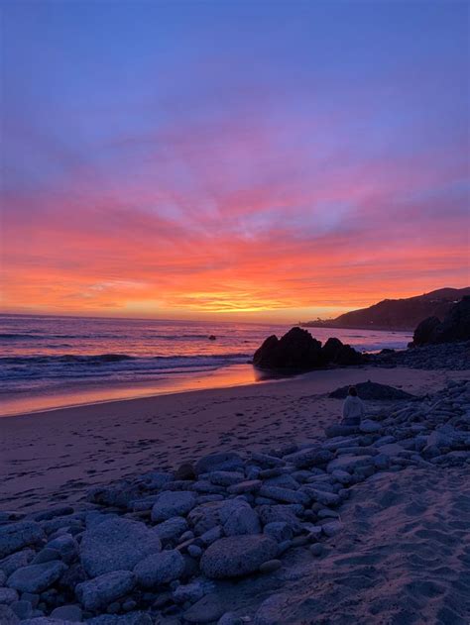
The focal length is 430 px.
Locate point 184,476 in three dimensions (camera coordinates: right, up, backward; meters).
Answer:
(-0.68, -2.22, -5.87)

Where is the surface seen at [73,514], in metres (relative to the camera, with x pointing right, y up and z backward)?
(-1.77, -2.22, -4.78)

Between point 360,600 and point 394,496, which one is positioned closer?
point 360,600

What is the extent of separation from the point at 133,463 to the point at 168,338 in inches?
1863

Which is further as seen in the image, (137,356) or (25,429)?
(137,356)

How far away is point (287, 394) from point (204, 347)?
1126 inches

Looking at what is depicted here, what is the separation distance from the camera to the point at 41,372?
2111 centimetres

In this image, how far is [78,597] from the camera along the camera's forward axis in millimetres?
3229

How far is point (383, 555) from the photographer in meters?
3.38

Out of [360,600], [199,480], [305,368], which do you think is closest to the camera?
[360,600]

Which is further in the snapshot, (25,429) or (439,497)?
(25,429)

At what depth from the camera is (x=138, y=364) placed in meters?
26.7

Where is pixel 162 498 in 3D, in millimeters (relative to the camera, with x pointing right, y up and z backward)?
(-813, -2080, -4852)

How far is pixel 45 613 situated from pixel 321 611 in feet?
6.37

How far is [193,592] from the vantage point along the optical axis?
126 inches

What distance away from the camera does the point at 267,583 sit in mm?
3254

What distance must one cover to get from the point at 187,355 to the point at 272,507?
3048 cm

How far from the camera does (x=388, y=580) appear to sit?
9.80 ft

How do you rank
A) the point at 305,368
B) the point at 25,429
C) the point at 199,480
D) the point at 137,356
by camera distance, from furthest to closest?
1. the point at 137,356
2. the point at 305,368
3. the point at 25,429
4. the point at 199,480

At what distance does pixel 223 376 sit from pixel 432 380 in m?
10.0

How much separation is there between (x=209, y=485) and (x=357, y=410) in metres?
4.32

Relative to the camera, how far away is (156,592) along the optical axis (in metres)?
3.29

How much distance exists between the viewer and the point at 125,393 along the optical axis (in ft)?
53.5
